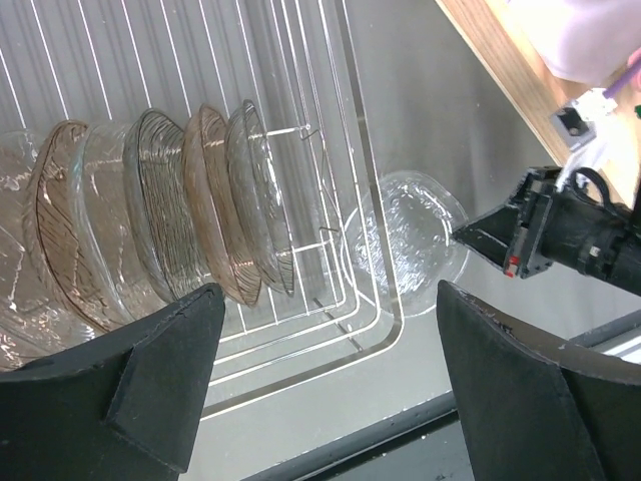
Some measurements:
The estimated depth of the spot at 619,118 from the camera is 0.52 m.
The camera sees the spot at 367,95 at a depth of 0.40 m.
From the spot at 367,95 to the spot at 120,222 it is 0.28 m.
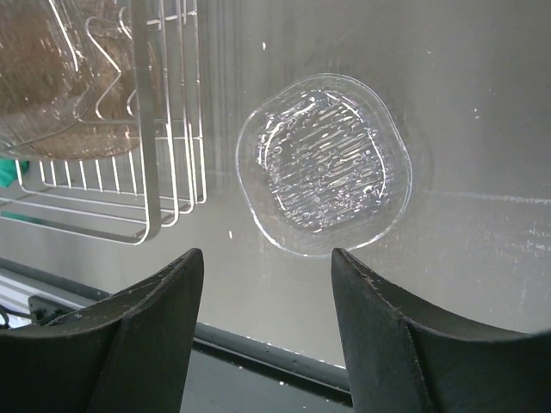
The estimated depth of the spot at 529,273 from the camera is 0.24 m.
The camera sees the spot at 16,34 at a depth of 0.26 m.
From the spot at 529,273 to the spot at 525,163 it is 0.08 m.
